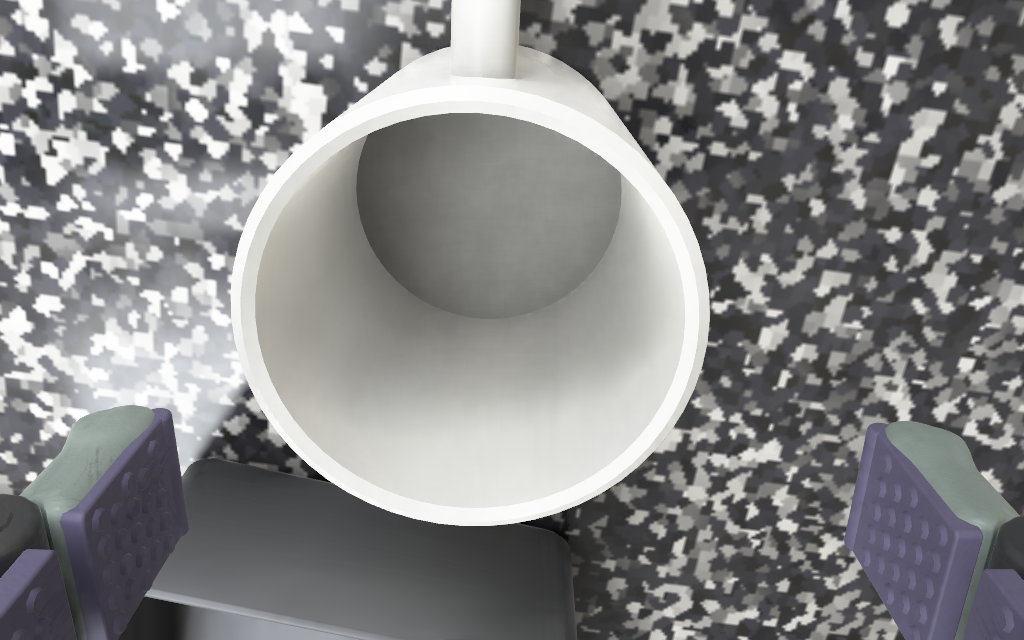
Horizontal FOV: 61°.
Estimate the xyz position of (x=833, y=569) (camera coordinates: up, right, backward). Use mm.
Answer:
(-79, 102, -275)

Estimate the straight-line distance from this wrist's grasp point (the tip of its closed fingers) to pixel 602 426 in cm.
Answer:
3.4

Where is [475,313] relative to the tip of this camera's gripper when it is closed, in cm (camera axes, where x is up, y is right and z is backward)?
(2.6, -1.1, -9.7)

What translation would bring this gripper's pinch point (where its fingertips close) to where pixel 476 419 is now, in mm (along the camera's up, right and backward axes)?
(3, -9, -50)

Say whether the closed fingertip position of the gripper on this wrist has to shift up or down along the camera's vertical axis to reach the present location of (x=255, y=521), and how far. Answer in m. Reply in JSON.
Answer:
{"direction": "down", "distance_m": 0.031}

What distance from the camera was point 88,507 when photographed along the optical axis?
0.109 metres

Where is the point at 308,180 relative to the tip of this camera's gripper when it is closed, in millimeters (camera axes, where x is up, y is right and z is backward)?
(48, -35, -9)

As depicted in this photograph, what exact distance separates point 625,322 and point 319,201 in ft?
0.229

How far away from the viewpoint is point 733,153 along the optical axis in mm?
223

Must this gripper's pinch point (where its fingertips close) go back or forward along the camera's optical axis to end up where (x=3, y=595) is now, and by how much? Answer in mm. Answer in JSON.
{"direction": "back", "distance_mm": 44}

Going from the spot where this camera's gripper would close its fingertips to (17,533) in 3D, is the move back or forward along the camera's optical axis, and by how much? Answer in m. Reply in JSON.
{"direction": "back", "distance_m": 0.036}

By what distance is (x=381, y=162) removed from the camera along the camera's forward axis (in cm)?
21.9

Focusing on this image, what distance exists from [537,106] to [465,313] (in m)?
0.111

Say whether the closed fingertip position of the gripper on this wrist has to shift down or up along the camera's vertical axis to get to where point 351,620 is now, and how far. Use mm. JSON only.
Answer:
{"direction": "down", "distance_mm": 50}

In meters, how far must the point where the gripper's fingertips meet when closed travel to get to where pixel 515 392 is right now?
0.060

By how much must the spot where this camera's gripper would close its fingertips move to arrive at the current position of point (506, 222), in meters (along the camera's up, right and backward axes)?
(0.050, -0.002, -0.087)

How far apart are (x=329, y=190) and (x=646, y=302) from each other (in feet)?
0.237

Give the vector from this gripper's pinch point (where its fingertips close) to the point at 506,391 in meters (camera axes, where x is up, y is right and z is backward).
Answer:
(0.008, -0.002, -0.060)

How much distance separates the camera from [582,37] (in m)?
0.212

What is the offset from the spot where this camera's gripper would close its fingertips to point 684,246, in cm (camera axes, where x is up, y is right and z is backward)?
(3.6, 2.6, 0.0)
